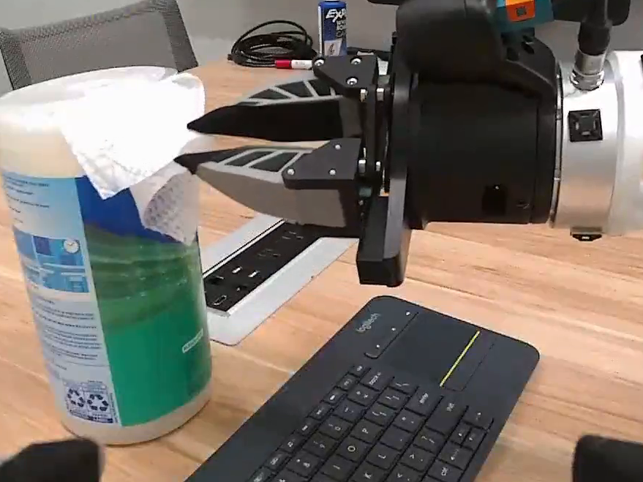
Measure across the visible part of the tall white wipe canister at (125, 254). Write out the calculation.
Real span ~ 9.9 cm
Edge pixels: (23, 273), (197, 242)
Span in the image = sqrt((197 - 23)**2 + (273 - 242)**2) = 177 px
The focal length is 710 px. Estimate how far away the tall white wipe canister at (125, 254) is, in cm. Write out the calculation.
Depth = focal length * real span / span in the image = 710 * 9.9 / 177 = 39.7 cm
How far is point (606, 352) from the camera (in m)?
0.536
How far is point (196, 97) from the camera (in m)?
0.381
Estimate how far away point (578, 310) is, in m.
0.589
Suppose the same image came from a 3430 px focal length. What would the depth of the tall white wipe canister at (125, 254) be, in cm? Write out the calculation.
Depth = focal length * real span / span in the image = 3430 * 9.9 / 177 = 191.8 cm
